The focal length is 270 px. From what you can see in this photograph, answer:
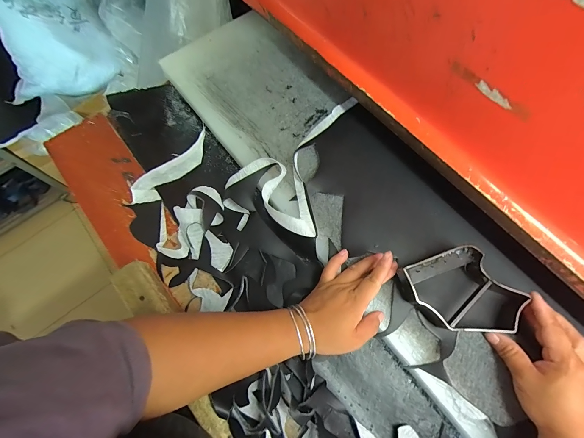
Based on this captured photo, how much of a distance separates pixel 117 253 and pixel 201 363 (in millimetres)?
258

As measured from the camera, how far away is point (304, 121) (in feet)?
1.53

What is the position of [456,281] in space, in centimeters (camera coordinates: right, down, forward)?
(23.0, 8.7, 38.1)

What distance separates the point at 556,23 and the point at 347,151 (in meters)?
0.26

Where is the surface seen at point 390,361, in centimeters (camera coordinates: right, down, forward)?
(13.7, 19.7, 37.8)

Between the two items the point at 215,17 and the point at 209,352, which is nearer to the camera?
the point at 209,352

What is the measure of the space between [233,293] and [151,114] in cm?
36.6

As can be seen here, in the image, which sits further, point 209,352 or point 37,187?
point 37,187

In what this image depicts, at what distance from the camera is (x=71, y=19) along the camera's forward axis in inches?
36.09

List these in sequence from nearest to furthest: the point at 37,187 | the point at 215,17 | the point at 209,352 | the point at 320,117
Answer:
the point at 209,352, the point at 320,117, the point at 215,17, the point at 37,187

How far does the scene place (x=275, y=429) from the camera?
0.991 ft

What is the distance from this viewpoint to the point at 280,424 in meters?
0.31

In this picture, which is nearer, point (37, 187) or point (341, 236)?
point (341, 236)

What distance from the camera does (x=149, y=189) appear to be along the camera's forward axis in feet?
1.43

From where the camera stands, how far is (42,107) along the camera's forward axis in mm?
973

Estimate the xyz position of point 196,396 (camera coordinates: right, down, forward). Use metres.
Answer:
(-0.094, 0.174, 0.267)

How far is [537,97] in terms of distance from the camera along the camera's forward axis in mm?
258

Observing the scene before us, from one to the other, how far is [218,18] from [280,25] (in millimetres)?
166

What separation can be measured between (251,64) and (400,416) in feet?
1.97

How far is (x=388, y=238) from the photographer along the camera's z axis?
1.311 ft

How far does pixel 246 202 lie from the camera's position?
1.444 feet

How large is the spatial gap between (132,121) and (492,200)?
0.57 meters

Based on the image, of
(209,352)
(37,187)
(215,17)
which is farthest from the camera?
(37,187)
